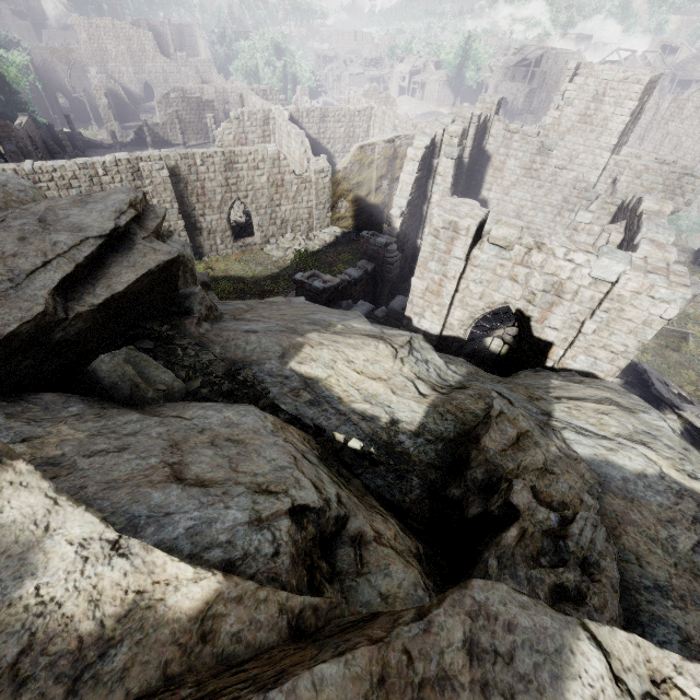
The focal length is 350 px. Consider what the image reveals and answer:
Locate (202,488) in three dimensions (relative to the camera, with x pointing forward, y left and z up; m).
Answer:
(2.85, 1.20, -1.13)

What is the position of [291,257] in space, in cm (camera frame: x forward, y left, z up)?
(2406, 402, 635)

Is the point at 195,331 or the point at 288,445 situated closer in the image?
the point at 288,445

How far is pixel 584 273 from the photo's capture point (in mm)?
8453

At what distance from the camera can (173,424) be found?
12.2 ft

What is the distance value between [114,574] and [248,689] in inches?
38.7

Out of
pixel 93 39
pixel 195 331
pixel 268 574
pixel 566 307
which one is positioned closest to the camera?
pixel 268 574

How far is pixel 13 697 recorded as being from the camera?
1.45m

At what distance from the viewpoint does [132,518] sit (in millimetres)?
2480

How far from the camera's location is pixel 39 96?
5572 centimetres

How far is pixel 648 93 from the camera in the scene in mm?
24250

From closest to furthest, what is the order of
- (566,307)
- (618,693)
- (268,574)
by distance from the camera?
(618,693), (268,574), (566,307)

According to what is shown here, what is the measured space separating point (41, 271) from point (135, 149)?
47768mm

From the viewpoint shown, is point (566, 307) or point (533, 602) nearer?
point (533, 602)

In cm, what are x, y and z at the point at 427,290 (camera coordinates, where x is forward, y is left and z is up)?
(1070, -236, 182)

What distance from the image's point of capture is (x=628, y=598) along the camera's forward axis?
144 inches

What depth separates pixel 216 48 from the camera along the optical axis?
2972 inches

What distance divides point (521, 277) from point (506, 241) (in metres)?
1.07

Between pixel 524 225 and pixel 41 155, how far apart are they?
142 ft

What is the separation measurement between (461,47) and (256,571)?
101 metres

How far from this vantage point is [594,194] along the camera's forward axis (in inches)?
898

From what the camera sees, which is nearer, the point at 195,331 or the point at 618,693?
the point at 618,693

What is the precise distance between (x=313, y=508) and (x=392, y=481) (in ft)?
5.39
